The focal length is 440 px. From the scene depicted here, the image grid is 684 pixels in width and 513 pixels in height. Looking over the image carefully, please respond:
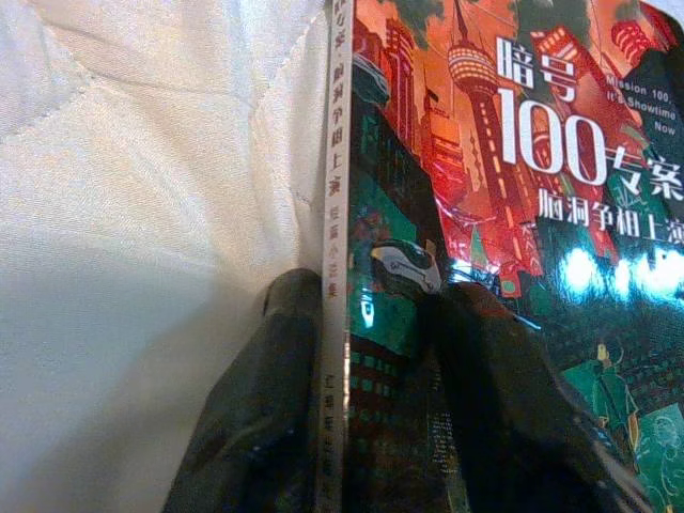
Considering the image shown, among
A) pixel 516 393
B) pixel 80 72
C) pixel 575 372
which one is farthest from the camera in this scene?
pixel 575 372

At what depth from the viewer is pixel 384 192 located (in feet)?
0.323

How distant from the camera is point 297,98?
0.110m

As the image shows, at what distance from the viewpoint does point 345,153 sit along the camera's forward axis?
0.097 meters

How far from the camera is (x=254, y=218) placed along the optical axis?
0.334 feet

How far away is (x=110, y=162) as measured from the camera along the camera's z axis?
8.8 cm

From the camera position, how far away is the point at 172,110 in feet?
0.313

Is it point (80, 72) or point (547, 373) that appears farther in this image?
point (80, 72)

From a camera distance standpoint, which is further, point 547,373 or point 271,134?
point 271,134

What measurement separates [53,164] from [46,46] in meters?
0.025

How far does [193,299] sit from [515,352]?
0.206 feet

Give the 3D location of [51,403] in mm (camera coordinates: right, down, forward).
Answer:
(-51, 25, 76)

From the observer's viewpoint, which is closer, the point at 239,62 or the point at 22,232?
the point at 22,232

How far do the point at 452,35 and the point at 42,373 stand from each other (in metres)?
0.124

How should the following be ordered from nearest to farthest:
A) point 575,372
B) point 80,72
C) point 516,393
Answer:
point 516,393
point 80,72
point 575,372

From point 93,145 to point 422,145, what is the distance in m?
0.073

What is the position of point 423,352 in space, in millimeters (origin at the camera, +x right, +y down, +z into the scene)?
(17, 20, 92)

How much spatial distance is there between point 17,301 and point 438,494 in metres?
0.087

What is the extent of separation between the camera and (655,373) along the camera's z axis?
4.77 inches

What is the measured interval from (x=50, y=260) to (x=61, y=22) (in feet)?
0.163

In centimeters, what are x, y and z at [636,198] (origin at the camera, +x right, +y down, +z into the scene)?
(9.1, -1.9, 13.4)

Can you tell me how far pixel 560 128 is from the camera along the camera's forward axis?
13.0cm

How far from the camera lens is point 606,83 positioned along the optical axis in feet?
0.464
